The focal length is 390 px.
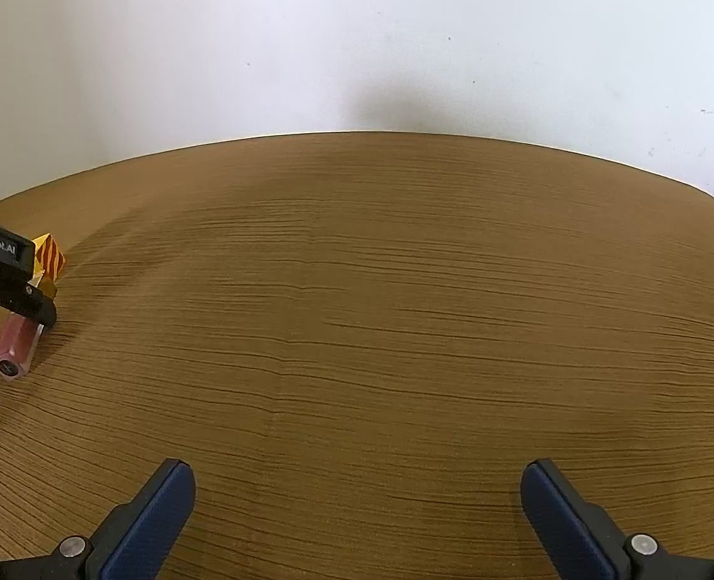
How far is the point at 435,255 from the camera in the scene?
0.794 ft

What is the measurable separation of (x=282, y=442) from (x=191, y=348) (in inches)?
3.27

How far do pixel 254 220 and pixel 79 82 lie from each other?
13.70 inches

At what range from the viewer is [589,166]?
0.335m

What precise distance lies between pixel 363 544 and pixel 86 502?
13.6 centimetres

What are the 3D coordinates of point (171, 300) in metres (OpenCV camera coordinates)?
(-0.122, 0.004, 0.236)

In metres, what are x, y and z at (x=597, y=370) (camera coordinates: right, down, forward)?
(0.127, 0.038, 0.173)

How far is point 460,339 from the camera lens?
19.5 centimetres

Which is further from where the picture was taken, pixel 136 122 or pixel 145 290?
pixel 136 122

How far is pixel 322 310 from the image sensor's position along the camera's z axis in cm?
21.9

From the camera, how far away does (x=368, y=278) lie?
234 millimetres

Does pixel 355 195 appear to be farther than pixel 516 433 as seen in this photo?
Yes

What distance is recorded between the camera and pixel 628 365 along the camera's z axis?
0.565 feet

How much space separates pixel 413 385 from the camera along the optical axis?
17.7 cm

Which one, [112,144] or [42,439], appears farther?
[112,144]

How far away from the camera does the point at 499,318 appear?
20.2cm

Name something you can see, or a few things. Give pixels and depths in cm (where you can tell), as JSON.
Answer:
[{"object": "tube", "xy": [14, 348]}, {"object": "cube", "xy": [49, 256], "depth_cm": 26.5}]

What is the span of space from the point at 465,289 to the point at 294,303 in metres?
0.099
